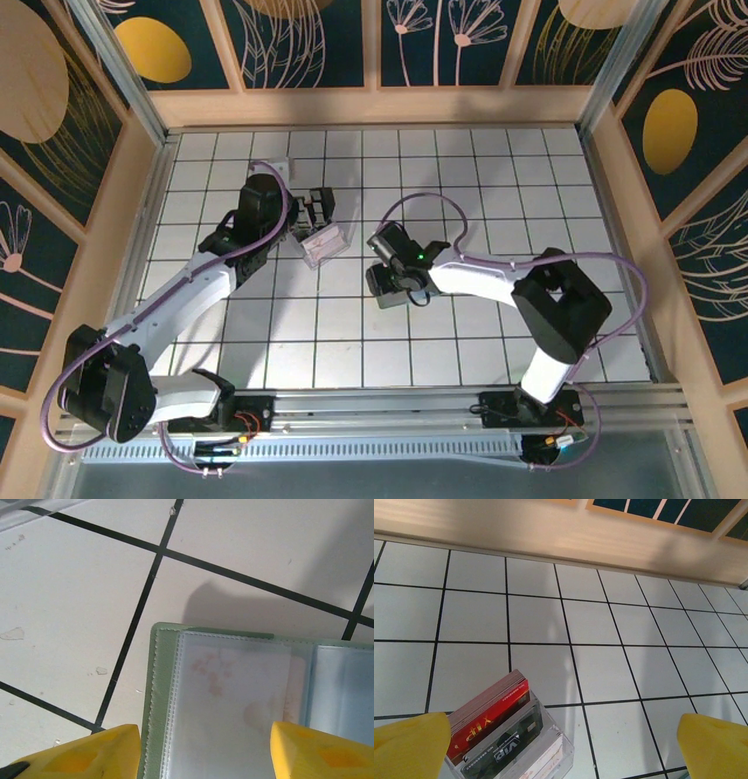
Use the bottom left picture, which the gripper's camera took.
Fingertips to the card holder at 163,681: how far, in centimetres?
~4.0 cm
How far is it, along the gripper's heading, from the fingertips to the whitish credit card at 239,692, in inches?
~1.0 in
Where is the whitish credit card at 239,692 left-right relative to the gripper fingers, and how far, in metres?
0.017 m right
